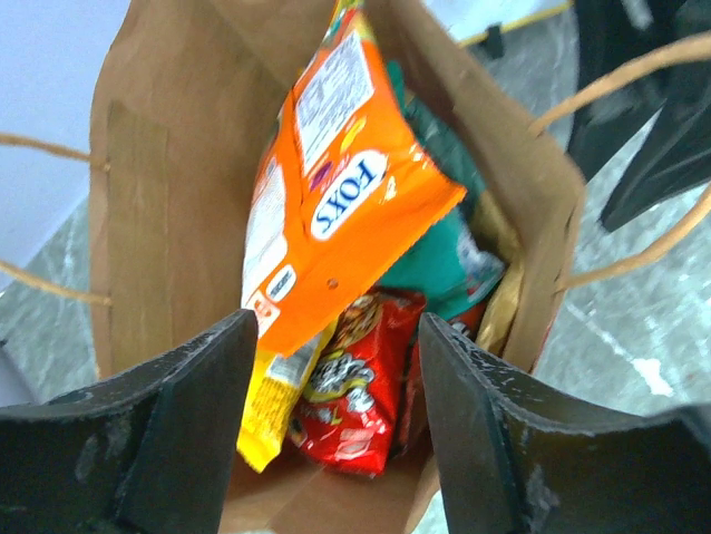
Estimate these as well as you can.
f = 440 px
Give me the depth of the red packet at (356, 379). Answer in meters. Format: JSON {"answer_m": 0.268}
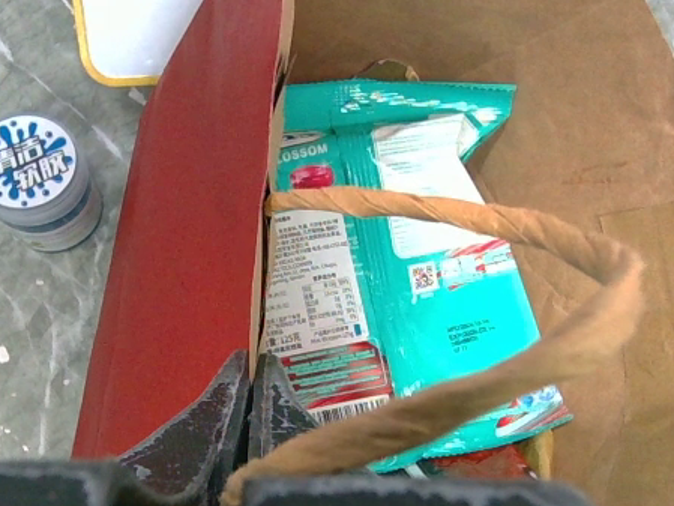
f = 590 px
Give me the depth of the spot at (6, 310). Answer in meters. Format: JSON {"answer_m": 0.363}
